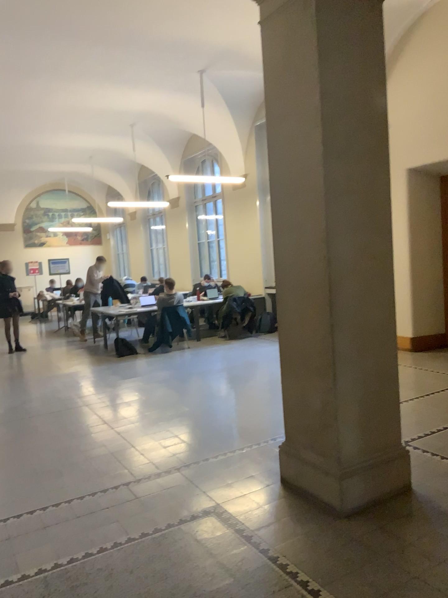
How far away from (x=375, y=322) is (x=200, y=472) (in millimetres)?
1629

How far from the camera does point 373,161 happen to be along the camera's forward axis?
2939 millimetres

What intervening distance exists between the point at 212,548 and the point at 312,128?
2.38m

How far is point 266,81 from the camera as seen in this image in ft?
10.7

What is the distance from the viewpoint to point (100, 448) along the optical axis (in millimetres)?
4078

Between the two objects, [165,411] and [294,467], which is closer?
[294,467]

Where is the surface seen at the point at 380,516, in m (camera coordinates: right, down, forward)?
(0.90, 1.28, 2.85)

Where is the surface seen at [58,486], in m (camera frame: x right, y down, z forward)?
(-1.15, 1.34, 3.46)

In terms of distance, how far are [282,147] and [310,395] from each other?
5.17ft

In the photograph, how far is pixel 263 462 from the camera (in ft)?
12.0

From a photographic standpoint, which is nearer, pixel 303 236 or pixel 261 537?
pixel 261 537

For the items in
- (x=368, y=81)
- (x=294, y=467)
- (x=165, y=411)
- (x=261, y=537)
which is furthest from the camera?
(x=165, y=411)

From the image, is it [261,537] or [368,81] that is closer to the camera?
[261,537]

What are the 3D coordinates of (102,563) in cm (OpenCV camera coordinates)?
(-62, 140, 258)

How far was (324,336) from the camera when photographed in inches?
120

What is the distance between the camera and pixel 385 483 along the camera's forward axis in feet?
10.0

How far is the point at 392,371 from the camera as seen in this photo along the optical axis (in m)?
3.13

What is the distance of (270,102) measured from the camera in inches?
128

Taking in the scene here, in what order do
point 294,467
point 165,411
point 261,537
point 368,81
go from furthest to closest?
point 165,411 → point 294,467 → point 368,81 → point 261,537

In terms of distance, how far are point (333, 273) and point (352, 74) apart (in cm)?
114

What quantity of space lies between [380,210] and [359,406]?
46.7 inches

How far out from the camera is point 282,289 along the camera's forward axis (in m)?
3.24

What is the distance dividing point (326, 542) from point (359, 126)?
2.30 metres
